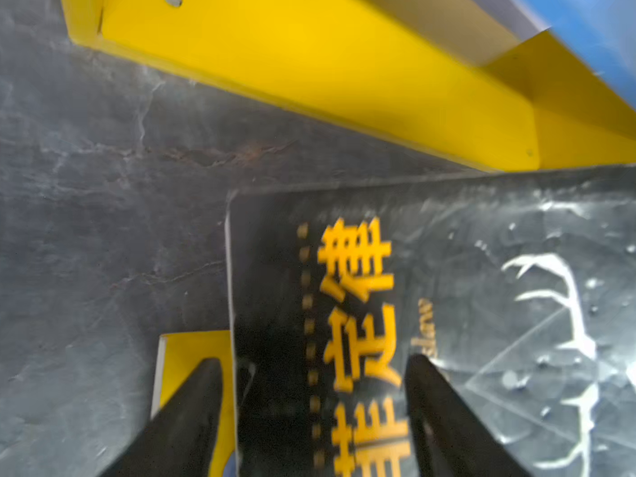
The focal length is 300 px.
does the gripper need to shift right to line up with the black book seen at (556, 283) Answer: Yep.
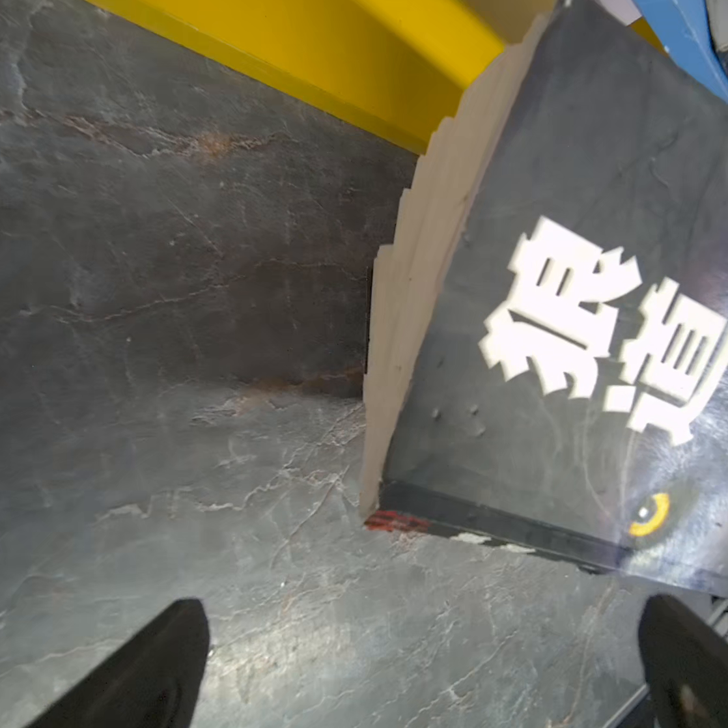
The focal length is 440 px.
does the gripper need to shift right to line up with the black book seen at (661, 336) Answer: Yep.
